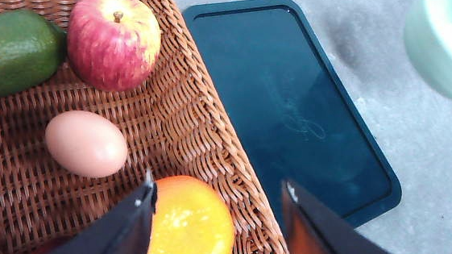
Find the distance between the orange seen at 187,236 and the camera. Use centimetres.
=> 22.7 centimetres.
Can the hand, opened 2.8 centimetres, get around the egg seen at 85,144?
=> No.
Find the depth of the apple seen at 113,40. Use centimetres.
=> 26.3 centimetres.
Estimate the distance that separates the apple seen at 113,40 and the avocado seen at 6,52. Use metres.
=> 0.070 metres.
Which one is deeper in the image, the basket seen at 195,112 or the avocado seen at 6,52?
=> The basket.
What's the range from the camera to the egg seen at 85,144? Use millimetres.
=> 251 millimetres.
